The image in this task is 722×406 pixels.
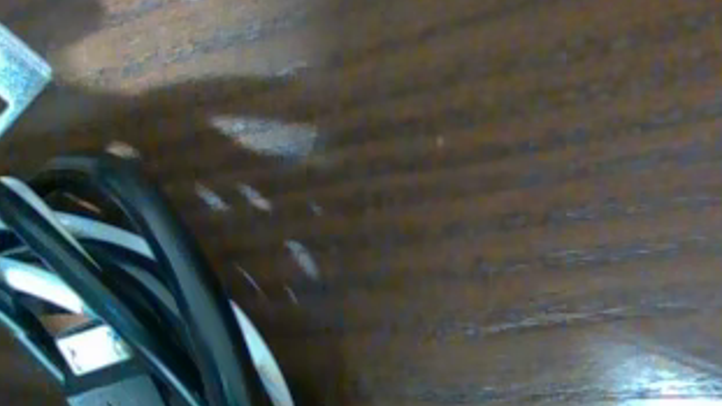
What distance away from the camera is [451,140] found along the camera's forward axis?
79mm

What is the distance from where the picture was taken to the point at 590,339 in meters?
0.08

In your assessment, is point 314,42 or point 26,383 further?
point 26,383

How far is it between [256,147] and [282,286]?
17 millimetres

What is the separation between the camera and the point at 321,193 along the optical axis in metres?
0.09

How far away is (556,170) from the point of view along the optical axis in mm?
77

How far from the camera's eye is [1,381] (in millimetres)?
112

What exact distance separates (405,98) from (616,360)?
35mm

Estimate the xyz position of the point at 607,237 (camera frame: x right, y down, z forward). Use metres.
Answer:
(0.024, 0.004, 0.078)

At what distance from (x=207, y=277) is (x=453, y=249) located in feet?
0.09

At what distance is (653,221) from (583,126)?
1.1 cm

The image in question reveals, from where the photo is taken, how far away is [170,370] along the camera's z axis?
0.268 feet

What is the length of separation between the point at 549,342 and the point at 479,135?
2.4 cm

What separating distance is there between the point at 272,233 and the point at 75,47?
0.107ft

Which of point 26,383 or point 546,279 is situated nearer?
point 546,279

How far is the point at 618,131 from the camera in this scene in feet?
0.24

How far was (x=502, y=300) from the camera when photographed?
0.08 metres

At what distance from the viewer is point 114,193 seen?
0.267 feet

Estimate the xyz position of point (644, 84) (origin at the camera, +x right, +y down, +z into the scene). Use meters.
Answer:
(0.025, -0.011, 0.073)

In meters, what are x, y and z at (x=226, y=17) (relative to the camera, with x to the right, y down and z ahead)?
(-0.015, -0.020, 0.082)
